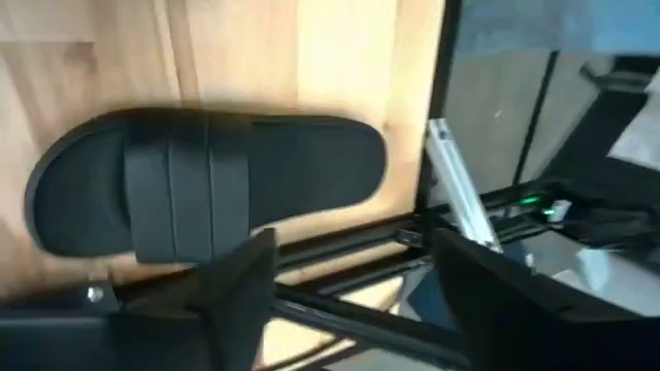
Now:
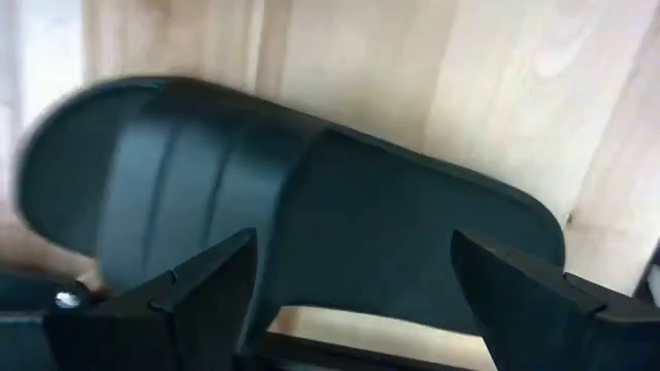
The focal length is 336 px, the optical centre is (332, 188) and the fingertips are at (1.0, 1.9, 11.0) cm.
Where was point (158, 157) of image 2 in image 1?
[161, 176]
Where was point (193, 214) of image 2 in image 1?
[201, 206]
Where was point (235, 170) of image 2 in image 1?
[215, 168]
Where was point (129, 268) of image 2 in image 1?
[163, 254]
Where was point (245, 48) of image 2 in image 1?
[165, 71]
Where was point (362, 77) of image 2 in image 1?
[253, 74]
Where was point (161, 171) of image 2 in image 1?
[168, 185]
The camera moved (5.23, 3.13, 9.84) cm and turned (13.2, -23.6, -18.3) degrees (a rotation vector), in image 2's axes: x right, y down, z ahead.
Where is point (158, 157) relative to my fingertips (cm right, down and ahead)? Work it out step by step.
In image 1: (161, 176)
Lens distortion: small
Without the rotation = (161, 176) rotated by (-13.2, 23.6, 18.3) degrees = (309, 224)
Shift in x = 309 - 158 = 151 px
Pixels from centre = 309 - 332 = -23 px
Depth = (focal length * move right - pixels from centre * move ahead) / shift = (336 * 5.23 - (-23) * 9.84) / 151 = (1757.28 - (-226.32)) / 151 = 1983.6 / 151 = 13.1 cm
Right of the camera = (x - centre x) * depth / focal length = (158 - 332) * 13.1 / 336 = -6.8 cm
Down from the camera = (y - centre y) * depth / focal length = (157 - 188) * 13.1 / 336 = -1.2 cm
Offset = (right, down, depth) - fingertips = (-6.8, -1.2, 13.1) - (1.0, 1.9, 11.0) = (-7.8, -3.1, 2.1) cm
Between the fingers? no
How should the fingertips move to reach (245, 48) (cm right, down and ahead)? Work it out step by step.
In image 1: (165, 71)
Lens distortion: small
Without the rotation = (165, 71) rotated by (-13.2, 23.6, 18.3) degrees = (345, 139)
Shift in x = 345 - 245 = 100 px
Pixels from centre = 345 - 332 = 13 px
Depth = (focal length * move right - pixels from centre * move ahead) / shift = (336 * 5.23 - 13 * 9.84) / 100 = (1757.28 - 127.92) / 100 = 1629.36 / 100 = 16.3 cm
Right of the camera = (x - centre x) * depth / focal length = (245 - 332) * 16.3 / 336 = -4.2 cm
Down from the camera = (y - centre y) * depth / focal length = (48 - 188) * 16.3 / 336 = -6.8 cm
Offset = (right, down, depth) - fingertips = (-4.2, -6.8, 16.3) - (1.0, 1.9, 11.0) = (-5.2, -8.7, 5.3) cm
Between the fingers? no
